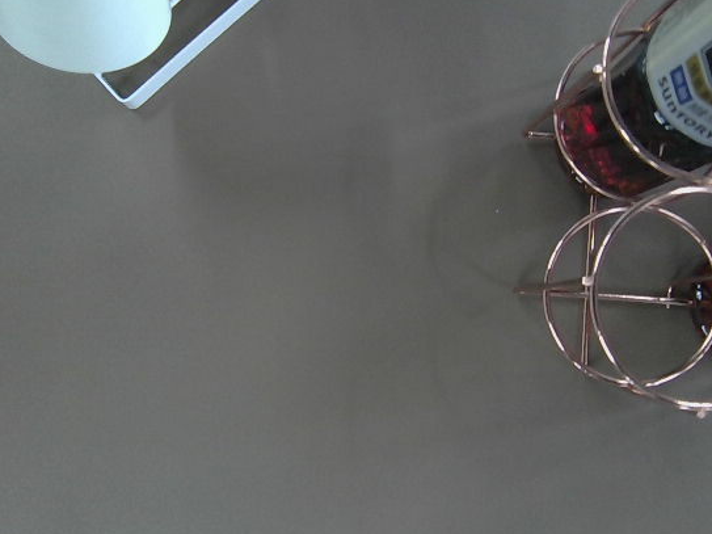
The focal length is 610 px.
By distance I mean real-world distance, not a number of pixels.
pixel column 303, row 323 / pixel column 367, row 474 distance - 0.09m.
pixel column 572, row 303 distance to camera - 0.35m.
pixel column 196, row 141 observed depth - 0.35m.
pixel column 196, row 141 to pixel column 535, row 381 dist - 0.24m.
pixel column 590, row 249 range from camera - 0.35m.
